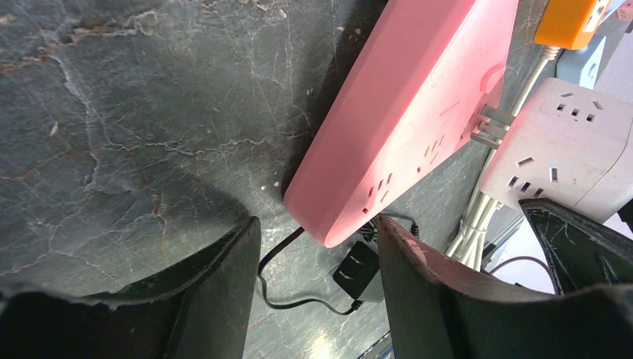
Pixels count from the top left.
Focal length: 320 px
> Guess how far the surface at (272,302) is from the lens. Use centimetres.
Roughly 20.0 centimetres from the viewpoint.
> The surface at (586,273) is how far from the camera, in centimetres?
Somewhere near 15.8 centimetres.
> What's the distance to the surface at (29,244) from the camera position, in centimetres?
Close to 9.5 centimetres.
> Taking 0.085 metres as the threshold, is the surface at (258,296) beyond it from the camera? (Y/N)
Y
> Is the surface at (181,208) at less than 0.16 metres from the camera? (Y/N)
Y
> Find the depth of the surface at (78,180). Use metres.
It's about 0.095 metres away.
